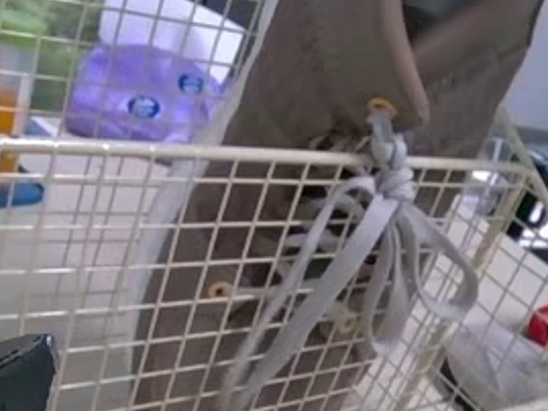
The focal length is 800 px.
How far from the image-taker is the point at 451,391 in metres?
0.48

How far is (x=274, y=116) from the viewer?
9.49 inches

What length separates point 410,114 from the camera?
0.727ft

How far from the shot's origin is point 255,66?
24.3 cm

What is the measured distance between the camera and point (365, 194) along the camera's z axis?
0.23m

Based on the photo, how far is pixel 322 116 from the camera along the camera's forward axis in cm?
23.2

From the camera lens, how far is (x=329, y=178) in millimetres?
233

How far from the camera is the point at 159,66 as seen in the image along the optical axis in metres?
0.56

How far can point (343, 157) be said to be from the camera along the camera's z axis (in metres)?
0.23
